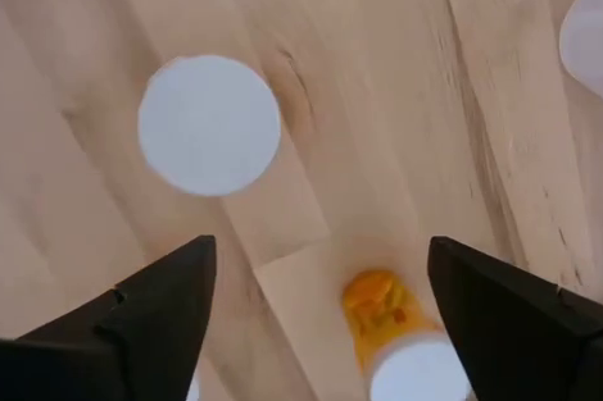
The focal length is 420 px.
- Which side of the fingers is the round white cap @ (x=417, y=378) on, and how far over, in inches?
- Right by 1.7 inches
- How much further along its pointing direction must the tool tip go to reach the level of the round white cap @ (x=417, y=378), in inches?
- 1.5 inches
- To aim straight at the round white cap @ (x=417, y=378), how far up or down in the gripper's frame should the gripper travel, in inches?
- Down by 3.3 inches
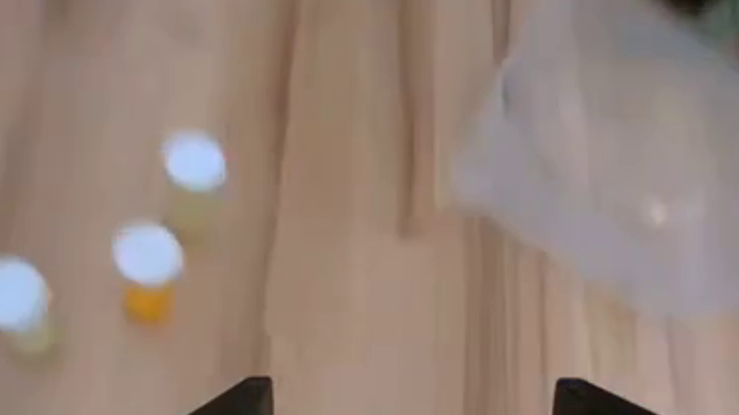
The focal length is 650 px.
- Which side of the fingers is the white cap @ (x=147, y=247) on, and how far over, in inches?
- Left by 3.9 inches
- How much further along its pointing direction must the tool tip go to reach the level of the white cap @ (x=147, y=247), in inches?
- 6.3 inches
